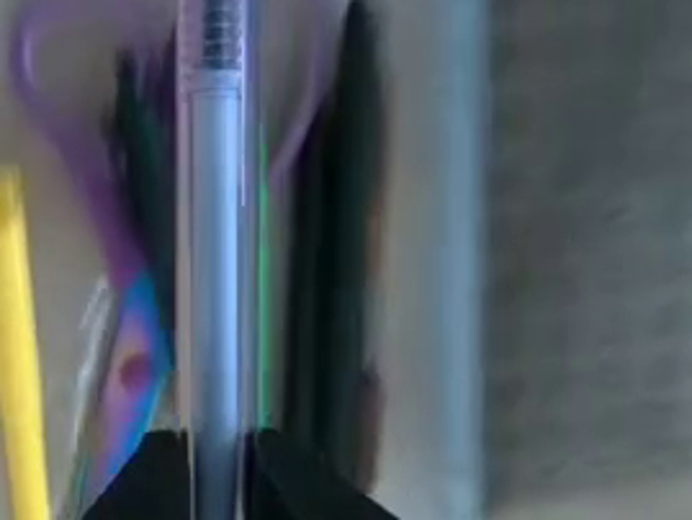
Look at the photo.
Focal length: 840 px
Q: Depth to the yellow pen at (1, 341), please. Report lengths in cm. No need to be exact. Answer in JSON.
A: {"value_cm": 19}
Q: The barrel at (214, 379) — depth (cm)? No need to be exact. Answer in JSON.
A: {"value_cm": 10}
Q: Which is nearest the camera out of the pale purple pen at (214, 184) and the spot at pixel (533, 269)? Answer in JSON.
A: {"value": "pale purple pen at (214, 184)"}
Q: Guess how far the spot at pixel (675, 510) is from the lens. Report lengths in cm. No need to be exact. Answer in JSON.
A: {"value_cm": 33}
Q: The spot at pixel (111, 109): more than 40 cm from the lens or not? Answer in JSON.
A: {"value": false}
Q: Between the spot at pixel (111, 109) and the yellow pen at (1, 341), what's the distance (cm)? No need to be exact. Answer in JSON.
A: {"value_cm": 6}
